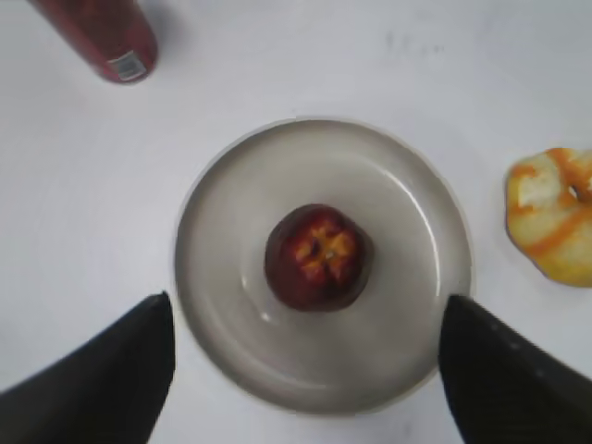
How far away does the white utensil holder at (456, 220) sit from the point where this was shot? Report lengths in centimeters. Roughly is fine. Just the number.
no white utensil holder in this image
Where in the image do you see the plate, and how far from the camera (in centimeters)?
(407, 231), 34 centimetres
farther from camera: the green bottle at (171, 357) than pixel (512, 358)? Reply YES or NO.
can't see any green bottle
